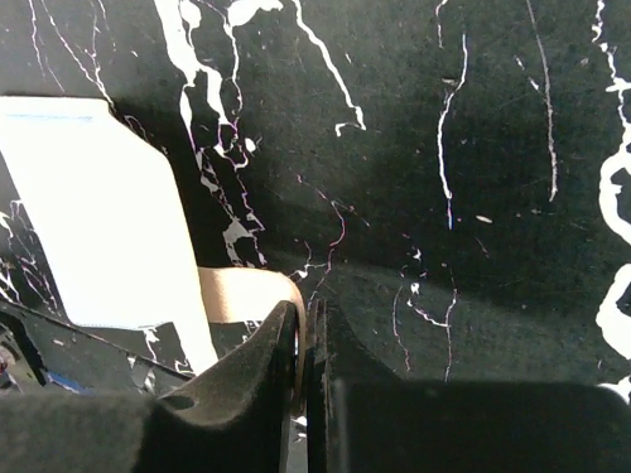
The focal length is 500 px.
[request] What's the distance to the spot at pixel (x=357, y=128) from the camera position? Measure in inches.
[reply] About 5.7 in
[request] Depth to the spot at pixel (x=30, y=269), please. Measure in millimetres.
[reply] About 301 mm
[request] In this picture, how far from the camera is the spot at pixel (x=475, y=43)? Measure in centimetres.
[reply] About 11.9 cm
